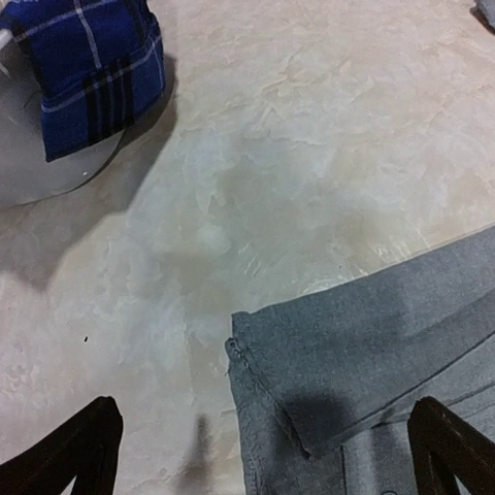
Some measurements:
Input: Which way should the camera turn, left or right, for the grey cloth seen at (480,325) to still be visible after whatever is at the centre of the current view has left the frame?
Output: Right
Input: To set a cup down right next to the grey cloth seen at (480,325), which side of the image should it go on, right or left?
Output: Right
